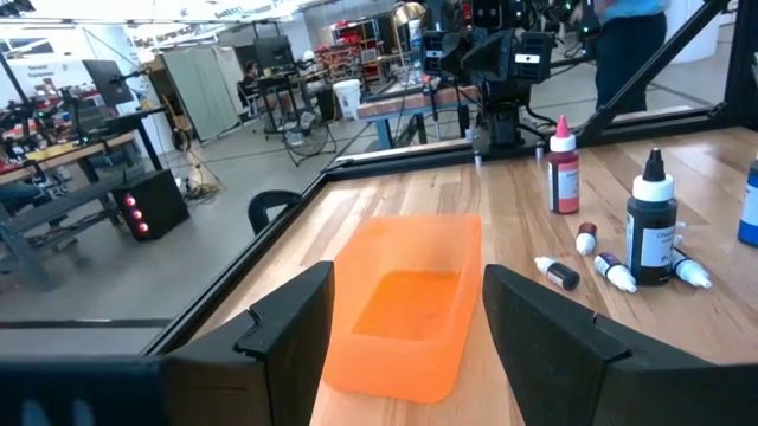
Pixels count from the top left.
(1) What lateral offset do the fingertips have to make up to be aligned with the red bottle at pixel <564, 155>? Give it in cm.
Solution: 20.4 centimeters right.
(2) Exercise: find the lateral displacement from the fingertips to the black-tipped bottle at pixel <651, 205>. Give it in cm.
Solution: 20.9 centimeters right.
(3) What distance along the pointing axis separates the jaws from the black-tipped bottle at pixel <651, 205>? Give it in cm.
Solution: 19.8 centimeters.
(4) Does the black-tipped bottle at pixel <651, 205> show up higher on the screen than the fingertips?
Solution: Yes.
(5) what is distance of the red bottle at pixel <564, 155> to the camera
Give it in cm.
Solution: 45.2 centimeters.
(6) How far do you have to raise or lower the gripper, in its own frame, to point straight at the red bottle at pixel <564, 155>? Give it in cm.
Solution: 3.1 centimeters down.
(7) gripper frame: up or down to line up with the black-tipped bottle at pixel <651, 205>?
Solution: Down.
